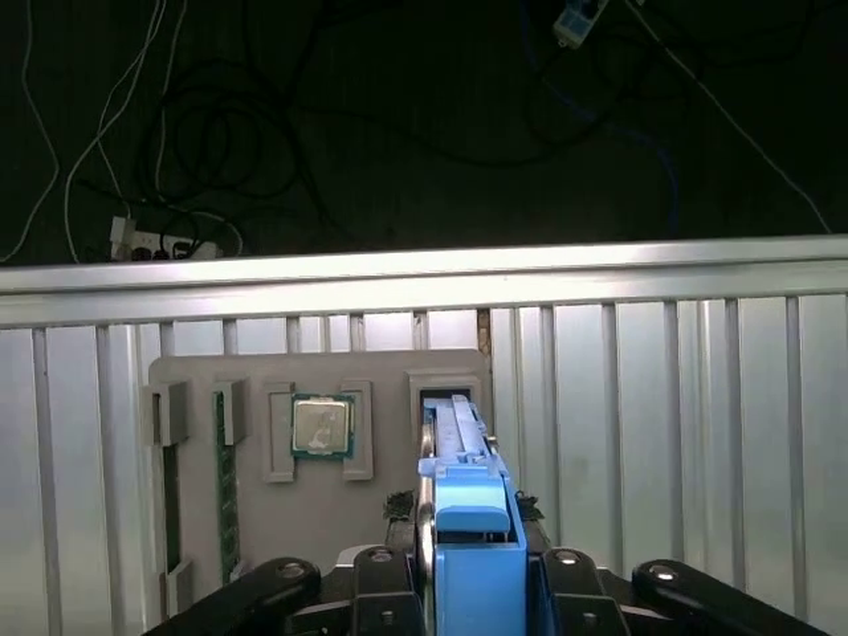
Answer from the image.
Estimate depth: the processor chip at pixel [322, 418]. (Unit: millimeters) 307 millimeters
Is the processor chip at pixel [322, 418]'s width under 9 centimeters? yes
